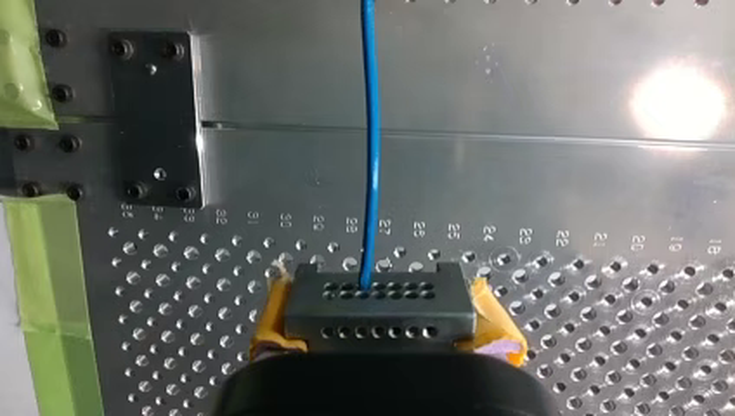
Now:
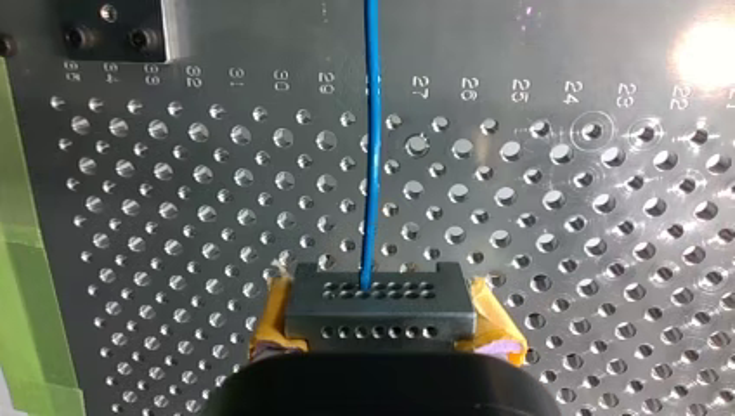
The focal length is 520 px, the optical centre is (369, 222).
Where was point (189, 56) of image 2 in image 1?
[218, 203]
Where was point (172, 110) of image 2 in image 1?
[203, 239]
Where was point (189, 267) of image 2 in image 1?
[209, 354]
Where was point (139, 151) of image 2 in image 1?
[175, 268]
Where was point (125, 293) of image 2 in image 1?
[155, 375]
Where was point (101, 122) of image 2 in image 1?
[147, 246]
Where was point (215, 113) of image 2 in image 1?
[236, 241]
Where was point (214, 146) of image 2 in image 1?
[233, 265]
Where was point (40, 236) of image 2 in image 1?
[90, 331]
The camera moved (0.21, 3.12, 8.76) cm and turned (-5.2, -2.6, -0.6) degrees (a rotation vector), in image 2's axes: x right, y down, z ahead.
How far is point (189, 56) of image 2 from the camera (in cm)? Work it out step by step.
Match in image 1: (218, 203)
Lens distortion: small
Corrected for the turn = (218, 203) rotated by (5.2, 2.6, 0.6) degrees = (243, 155)
Parallax in y = 155 - 56 = 99 px
Pixels from centre = 155 - 222 = -67 px
Depth = (focal length * move down - pixels from centre * move ahead) / parallax = (520 * 3.12 - (-67) * 8.76) / 99 = (1622.4 - (-586.92)) / 99 = 2209.32 / 99 = 22.3 cm
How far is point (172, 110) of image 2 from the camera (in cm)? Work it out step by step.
Match in image 1: (203, 239)
Lens distortion: small
Corrected for the turn = (203, 239) rotated by (5.2, 2.6, 0.6) degrees = (229, 190)
Parallax in y = 190 - 110 = 80 px
Pixels from centre = 190 - 222 = -32 px
Depth = (focal length * move down - pixels from centre * move ahead) / parallax = (520 * 3.12 - (-32) * 8.76) / 80 = (1622.4 - (-280.32)) / 80 = 1902.72 / 80 = 23.8 cm
